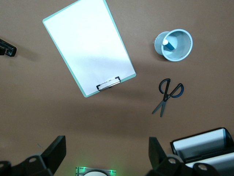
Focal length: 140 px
1. Now determine: point <25, 110> or the blue marker @ <166, 42>, which is farther from the camera?
Given point <25, 110> and the blue marker @ <166, 42>, the farther one from the lens is point <25, 110>.
2. What's the distance from my viewpoint to point <97, 100> (cm)? No need to be exact.
The picture puts point <97, 100> at a depth of 57 cm.
3. From the camera, how far is point <113, 138> (cm)? No need to be exact.
From the lens, point <113, 138> is about 63 cm away.
4. how far past point <83, 39> is point <108, 123>, depth-wise
Give it in cm. No need to be exact.
Point <108, 123> is more remote from the camera than point <83, 39> by 11 cm.
5. Quick one: depth of point <98, 104> (cm)? No need to be exact.
From the lens, point <98, 104> is about 58 cm away.
